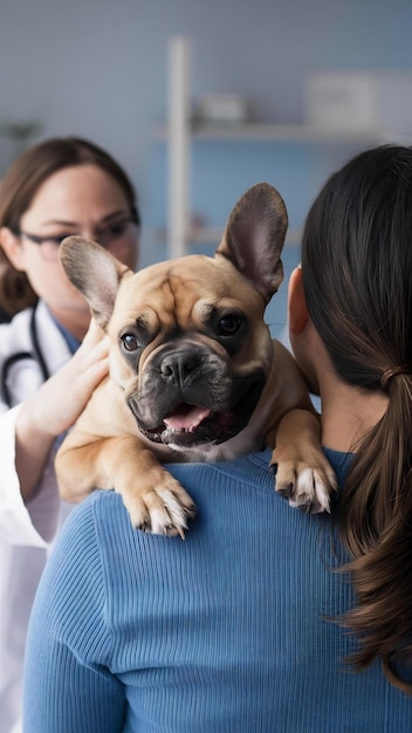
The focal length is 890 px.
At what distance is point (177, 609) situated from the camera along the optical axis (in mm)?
686

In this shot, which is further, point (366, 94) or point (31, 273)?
point (366, 94)

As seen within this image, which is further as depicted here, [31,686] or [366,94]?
[366,94]

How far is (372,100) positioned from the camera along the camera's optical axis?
4746 mm

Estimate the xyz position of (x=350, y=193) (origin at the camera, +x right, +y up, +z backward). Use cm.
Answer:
(12, 14, -74)

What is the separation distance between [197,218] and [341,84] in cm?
105

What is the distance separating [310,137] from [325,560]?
402 cm

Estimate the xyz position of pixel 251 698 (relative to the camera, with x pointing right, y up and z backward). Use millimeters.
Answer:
(35, -256, -688)

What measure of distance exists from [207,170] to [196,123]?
44 cm

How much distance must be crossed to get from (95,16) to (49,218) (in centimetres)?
363

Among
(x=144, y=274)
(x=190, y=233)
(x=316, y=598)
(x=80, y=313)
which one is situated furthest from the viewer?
(x=190, y=233)

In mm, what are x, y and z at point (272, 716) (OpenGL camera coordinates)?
(51, -271, -690)

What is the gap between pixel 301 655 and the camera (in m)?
0.68

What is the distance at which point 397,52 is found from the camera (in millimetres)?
4828

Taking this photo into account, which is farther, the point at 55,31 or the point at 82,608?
the point at 55,31

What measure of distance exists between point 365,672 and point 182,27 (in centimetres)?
456

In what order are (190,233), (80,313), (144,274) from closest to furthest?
1. (144,274)
2. (80,313)
3. (190,233)

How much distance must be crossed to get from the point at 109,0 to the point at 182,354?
14.2 feet

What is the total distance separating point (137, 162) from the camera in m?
4.80

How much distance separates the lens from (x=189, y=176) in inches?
179

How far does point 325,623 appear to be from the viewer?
68cm

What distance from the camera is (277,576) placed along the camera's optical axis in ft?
2.24

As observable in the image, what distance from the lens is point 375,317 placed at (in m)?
0.71
